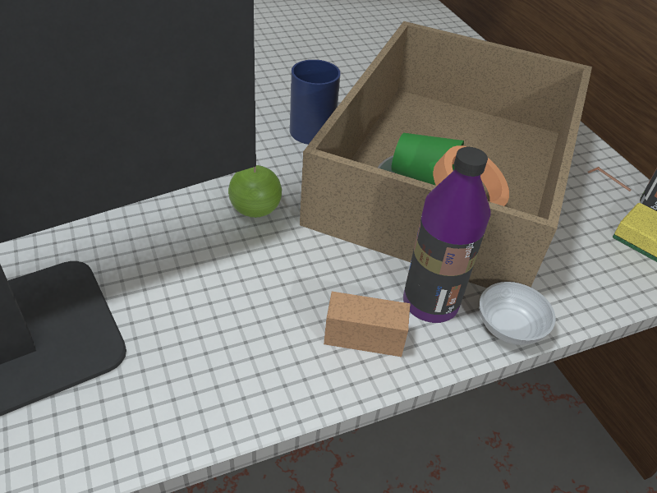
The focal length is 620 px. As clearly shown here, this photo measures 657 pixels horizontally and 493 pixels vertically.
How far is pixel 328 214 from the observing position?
31.26 inches

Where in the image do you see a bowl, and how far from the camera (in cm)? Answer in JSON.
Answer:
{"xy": [516, 313], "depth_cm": 73.8}

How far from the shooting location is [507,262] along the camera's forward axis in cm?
73.1

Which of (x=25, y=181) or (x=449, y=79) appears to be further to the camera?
(x=449, y=79)

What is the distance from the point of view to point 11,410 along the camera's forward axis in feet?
1.986

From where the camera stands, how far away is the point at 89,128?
0.549 m

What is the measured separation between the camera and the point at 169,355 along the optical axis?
0.668 meters

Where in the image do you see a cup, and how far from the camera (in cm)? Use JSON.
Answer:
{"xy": [420, 155], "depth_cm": 83.8}

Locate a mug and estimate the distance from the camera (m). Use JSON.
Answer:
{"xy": [312, 97], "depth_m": 0.899}

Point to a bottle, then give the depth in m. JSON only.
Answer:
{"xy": [448, 240], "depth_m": 0.633}

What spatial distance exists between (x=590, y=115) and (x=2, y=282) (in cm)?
111.6

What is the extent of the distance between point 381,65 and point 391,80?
0.323ft

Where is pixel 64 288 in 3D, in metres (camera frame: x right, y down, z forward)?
(-0.300, 0.048, 0.710)

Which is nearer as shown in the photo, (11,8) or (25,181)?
(11,8)

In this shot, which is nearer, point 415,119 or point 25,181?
point 25,181

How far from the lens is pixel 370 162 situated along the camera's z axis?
931 millimetres

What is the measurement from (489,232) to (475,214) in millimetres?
104

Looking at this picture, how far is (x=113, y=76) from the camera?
1.739ft

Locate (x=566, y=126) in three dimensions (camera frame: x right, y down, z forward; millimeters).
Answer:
(342, -173, 900)

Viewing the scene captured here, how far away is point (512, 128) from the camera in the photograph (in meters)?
1.023

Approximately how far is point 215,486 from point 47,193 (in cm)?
88.7
